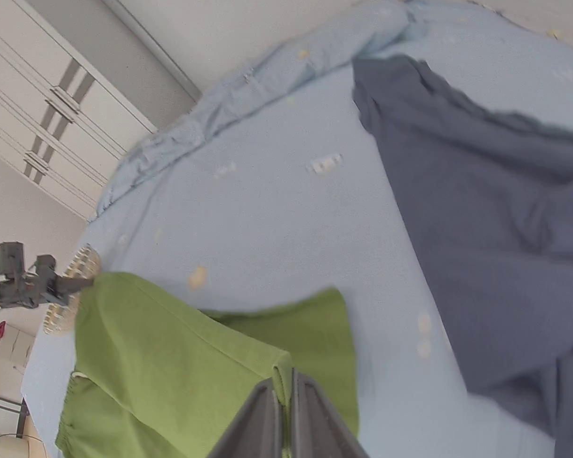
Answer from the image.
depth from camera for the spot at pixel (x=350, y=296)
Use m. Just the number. 0.204
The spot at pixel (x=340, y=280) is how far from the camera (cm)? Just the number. 21.8
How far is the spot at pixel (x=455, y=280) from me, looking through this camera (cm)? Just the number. 15.5
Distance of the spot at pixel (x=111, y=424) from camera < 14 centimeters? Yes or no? No.
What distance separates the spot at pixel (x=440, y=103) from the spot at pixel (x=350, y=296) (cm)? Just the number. 24.6
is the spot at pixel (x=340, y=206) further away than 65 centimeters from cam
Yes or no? No.
